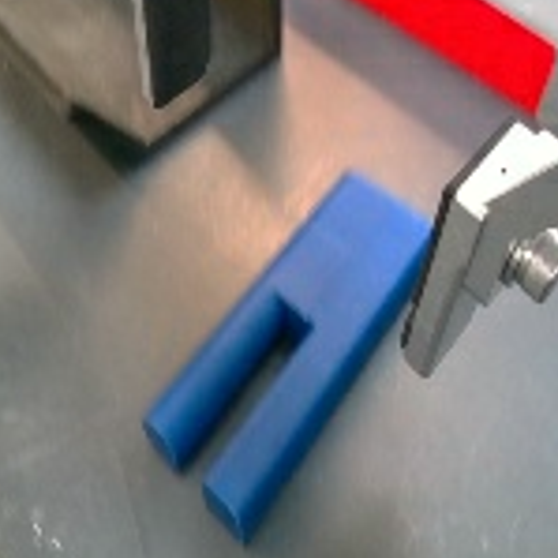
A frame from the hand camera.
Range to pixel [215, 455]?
Roughly 17cm

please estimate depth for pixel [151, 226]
Roughly 22cm

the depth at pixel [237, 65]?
Roughly 26cm

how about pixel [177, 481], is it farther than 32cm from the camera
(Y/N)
N

